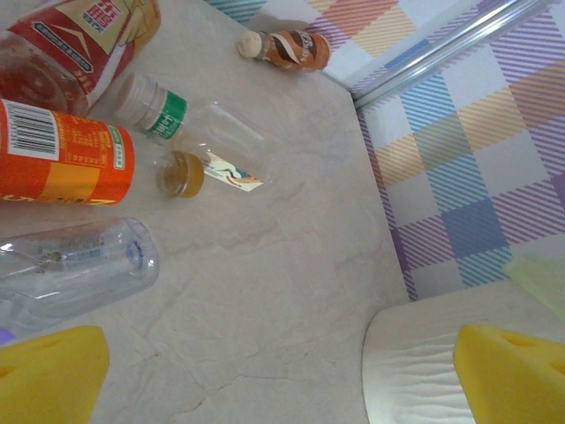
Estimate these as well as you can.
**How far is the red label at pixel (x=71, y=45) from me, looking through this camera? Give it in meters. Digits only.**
0.219

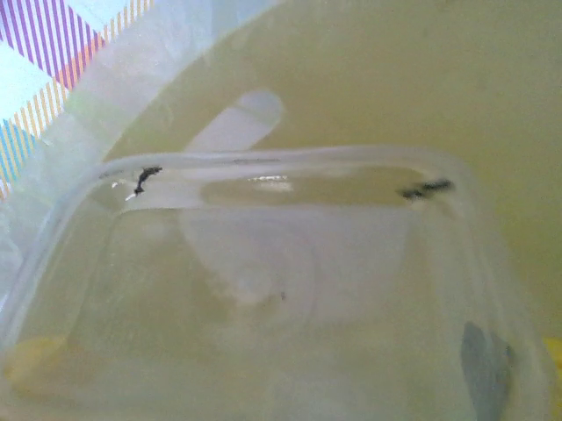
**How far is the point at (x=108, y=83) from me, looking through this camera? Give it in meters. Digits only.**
0.514

